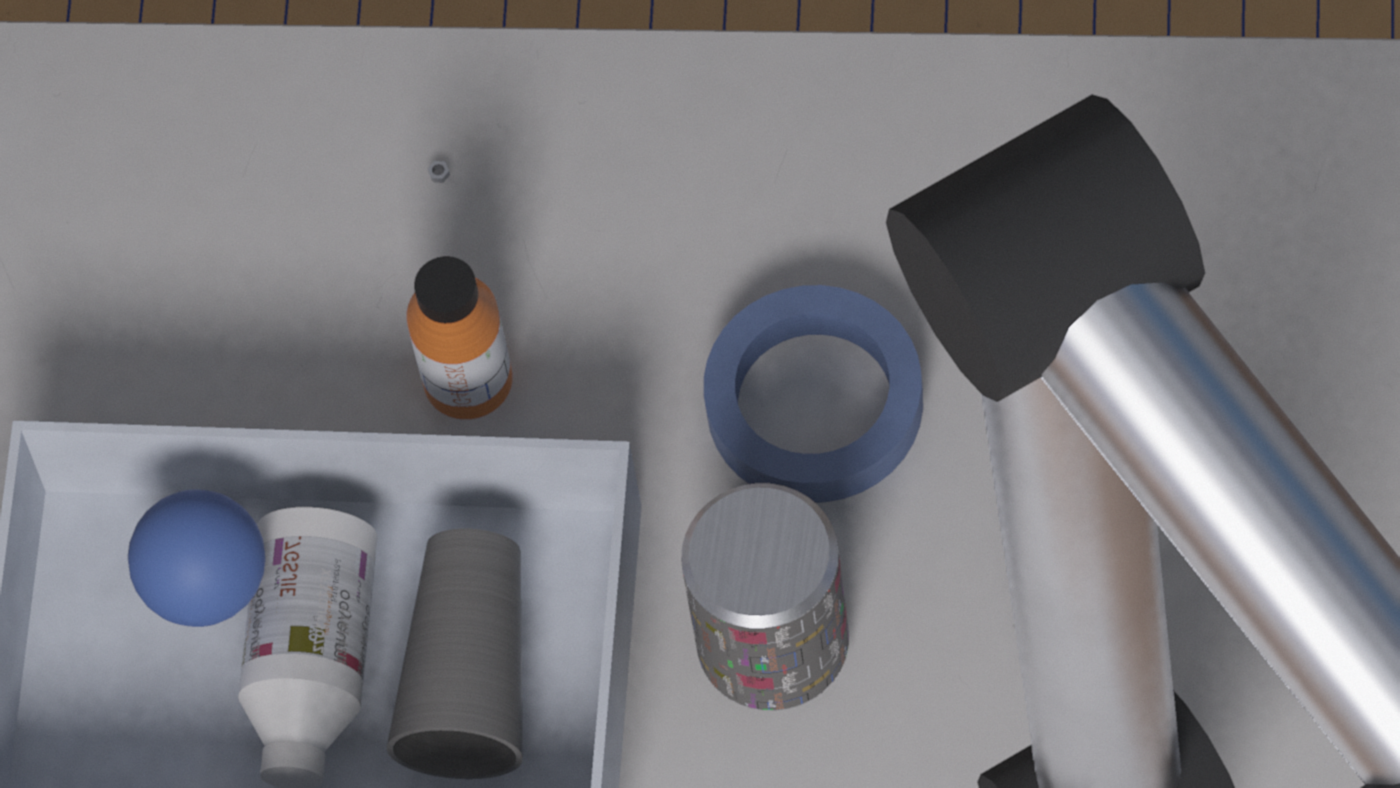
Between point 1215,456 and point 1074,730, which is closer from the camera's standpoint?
point 1215,456

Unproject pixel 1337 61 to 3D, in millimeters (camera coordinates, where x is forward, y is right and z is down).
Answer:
(3166, 320, -167)

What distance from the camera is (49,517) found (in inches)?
122.27

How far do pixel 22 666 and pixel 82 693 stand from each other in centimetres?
3.3

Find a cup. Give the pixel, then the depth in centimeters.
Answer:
(463, 661), 299.0 centimeters

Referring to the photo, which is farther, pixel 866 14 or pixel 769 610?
pixel 866 14

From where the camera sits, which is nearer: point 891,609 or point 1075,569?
point 1075,569

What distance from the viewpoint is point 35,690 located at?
3.066 meters

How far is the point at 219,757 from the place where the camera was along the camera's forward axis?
3044mm

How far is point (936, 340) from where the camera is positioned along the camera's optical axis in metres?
3.116

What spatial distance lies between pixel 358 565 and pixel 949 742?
11.67 inches

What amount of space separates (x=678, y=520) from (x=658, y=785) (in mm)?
139

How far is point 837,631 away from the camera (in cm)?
299.9

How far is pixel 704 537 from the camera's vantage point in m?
2.958

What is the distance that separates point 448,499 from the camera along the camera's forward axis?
3.087m

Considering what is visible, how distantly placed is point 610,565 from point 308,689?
15.5 cm

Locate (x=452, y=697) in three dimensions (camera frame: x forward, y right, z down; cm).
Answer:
(298.0, -11.7, 14.3)

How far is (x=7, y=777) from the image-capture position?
304.2 centimetres

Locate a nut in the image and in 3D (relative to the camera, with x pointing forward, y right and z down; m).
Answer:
(438,166), at (3.174, -0.132, -0.115)
